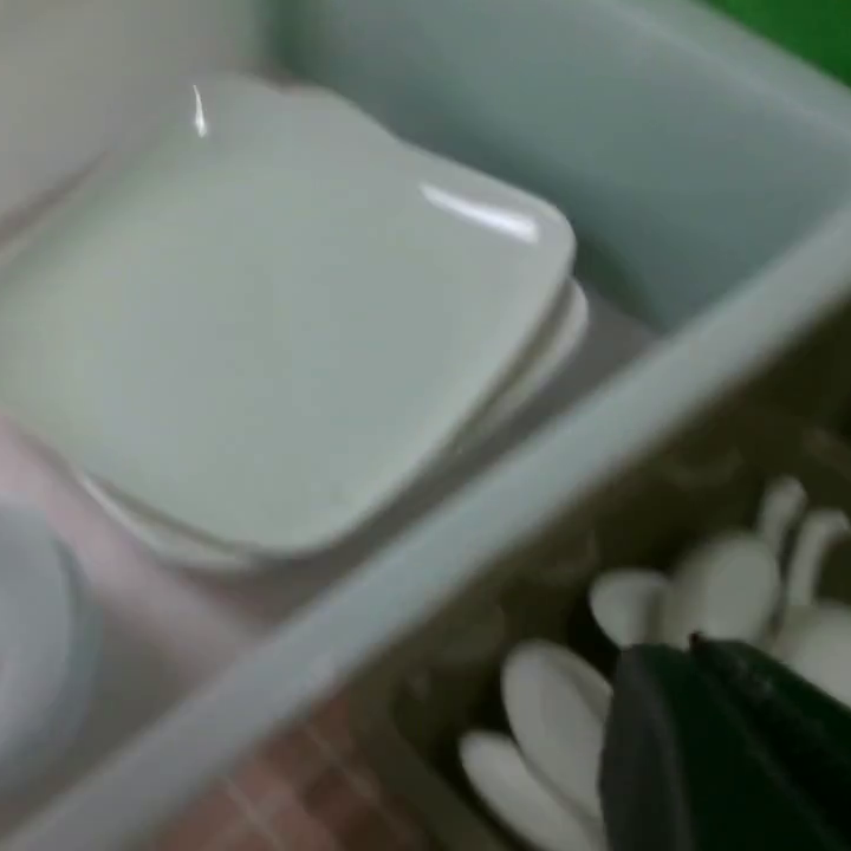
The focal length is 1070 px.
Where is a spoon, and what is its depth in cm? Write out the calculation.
Location: (628, 589)
Edges: (613, 642), (634, 567)
Apparent span = √((634 − 613)² + (642 − 567)²) = 78 px
True span ≈ 2.9 cm
Distance from the camera = focal length × true span / apparent span = 1070 × 2.9 / 78 = 39.8 cm
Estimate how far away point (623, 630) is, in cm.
38.3
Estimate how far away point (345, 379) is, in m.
0.466
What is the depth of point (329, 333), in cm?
48.1
